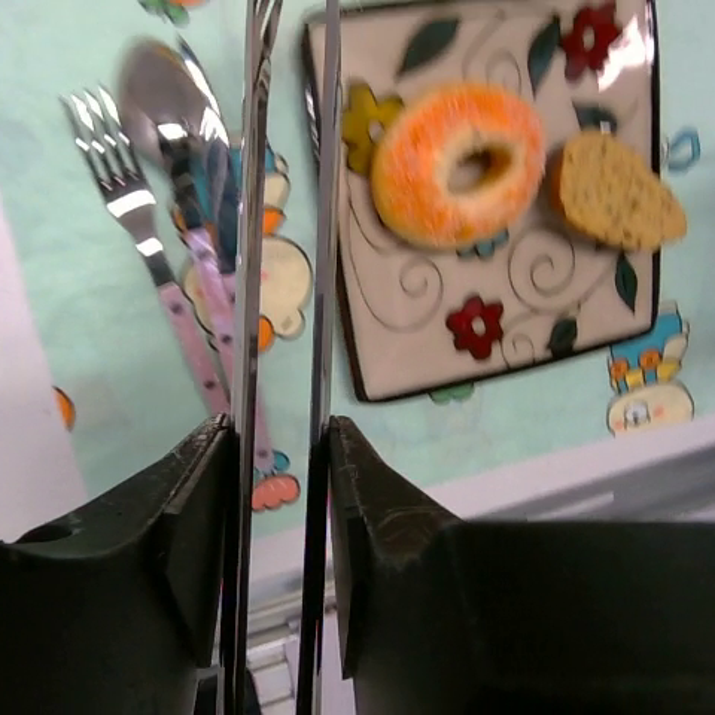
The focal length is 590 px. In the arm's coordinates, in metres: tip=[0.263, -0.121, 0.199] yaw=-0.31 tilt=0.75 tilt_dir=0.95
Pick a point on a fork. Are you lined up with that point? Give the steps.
Fork: pixel (112, 166)
Where the gripper would land if it went straight down: (205, 339)
Gap right in the picture ≈ -0.044 m
Gap up in the picture ≈ 0.089 m
Picture right, in the arm's axes = (cos(yaw), sin(yaw)) = (cos(-0.31), sin(-0.31)) = (0.952, -0.305)
Picture up, in the arm's axes = (-sin(yaw), cos(yaw)) = (0.305, 0.952)
Move = gap right × picture right + gap up × picture up = -0.044 × (0.952, -0.305) + 0.089 × (0.305, 0.952) = (-0.015, 0.098) m
Target = tip + move = (0.263, -0.121) + (-0.015, 0.098) = (0.248, -0.023) m
Length of the move = √((-0.015)² + 0.098²) = 0.099 m
Lined up (within 0.02 m)? 0.099 ≥ 0.02, so no
